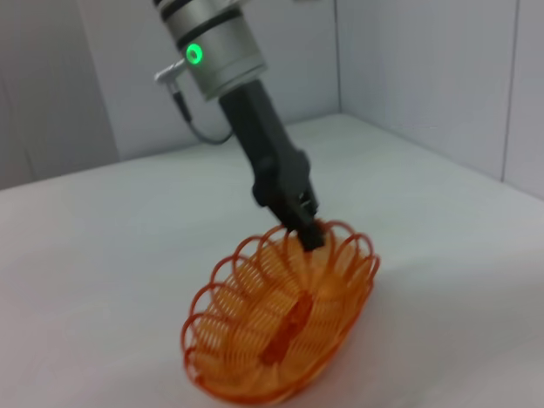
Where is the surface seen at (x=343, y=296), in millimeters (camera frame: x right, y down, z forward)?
(58, 76, 434)

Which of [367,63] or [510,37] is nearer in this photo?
[510,37]

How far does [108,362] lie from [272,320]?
13.2 cm

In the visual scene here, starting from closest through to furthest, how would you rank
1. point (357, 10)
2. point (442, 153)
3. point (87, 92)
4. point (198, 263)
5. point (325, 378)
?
point (325, 378) < point (198, 263) < point (442, 153) < point (357, 10) < point (87, 92)

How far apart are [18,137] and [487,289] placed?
0.89 m

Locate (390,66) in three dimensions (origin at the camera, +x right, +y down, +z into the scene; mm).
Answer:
(174, -202, 779)

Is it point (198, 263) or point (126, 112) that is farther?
point (126, 112)

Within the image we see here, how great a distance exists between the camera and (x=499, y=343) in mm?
385

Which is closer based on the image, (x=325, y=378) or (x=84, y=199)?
(x=325, y=378)

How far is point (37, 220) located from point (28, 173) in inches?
16.16

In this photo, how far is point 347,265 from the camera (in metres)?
0.45

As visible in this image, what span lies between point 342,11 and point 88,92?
0.49 m

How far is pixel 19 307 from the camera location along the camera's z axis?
502 millimetres

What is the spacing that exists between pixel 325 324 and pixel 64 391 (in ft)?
0.66

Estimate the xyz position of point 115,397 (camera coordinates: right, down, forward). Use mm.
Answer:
(-112, 138, 382)

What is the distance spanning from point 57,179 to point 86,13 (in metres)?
0.25

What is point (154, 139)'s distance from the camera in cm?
87.5

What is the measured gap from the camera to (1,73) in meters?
0.95

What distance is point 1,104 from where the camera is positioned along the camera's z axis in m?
0.97

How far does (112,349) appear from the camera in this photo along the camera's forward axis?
0.43m

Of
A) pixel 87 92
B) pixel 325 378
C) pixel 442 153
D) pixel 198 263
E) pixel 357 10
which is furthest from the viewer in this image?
pixel 87 92

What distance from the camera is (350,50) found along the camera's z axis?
0.87 metres

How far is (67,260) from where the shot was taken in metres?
0.57
